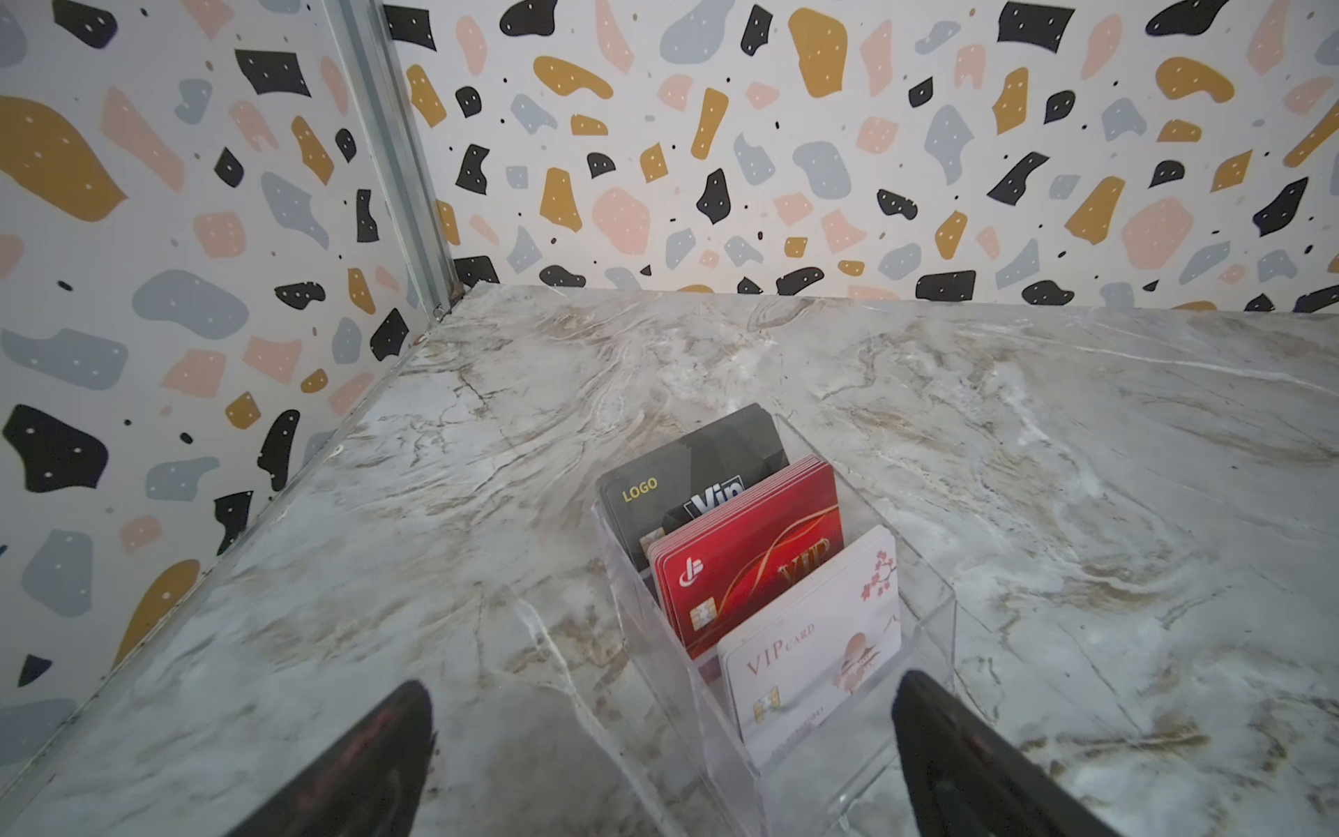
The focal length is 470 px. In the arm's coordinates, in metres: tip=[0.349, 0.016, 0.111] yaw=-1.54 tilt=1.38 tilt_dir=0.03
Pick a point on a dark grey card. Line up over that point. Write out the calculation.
Dark grey card: pixel (696, 464)
Going straight down, the gripper lands: below the picture
Error right in the picture ≈ 0.016 m
Error up in the picture ≈ 0.106 m
Picture right, in the arm's axes = (cos(yaw), sin(yaw)) = (cos(-1.54), sin(-1.54)) = (0.031, -1.000)
Picture up, in the arm's axes = (-sin(yaw), cos(yaw)) = (1.000, 0.031)
Move = error right × picture right + error up × picture up = 0.016 × (0.031, -1.000) + 0.106 × (1.000, 0.031) = (0.106, -0.013) m
Target = tip + move = (0.349, 0.016) + (0.106, -0.013) = (0.455, 0.003) m
Length of the move = √(0.106² + (-0.013)²) = 0.107 m
Already lined up (within 0.02 m)? 0.107 ≥ 0.02, so no
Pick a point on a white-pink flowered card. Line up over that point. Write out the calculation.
White-pink flowered card: pixel (811, 637)
Going straight down, the gripper lands: below the picture
Error right in the picture ≈ 0.055 m
Error up in the picture ≈ 0.049 m
Picture right, in the arm's axes = (cos(yaw), sin(yaw)) = (cos(-1.54), sin(-1.54)) = (0.031, -1.000)
Picture up, in the arm's axes = (-sin(yaw), cos(yaw)) = (1.000, 0.031)
Move = error right × picture right + error up × picture up = 0.055 × (0.031, -1.000) + 0.049 × (1.000, 0.031) = (0.051, -0.053) m
Target = tip + move = (0.349, 0.016) + (0.051, -0.053) = (0.400, -0.037) m
Length of the move = √(0.051² + (-0.053)²) = 0.074 m
Already lined up (within 0.02 m)? 0.074 ≥ 0.02, so no
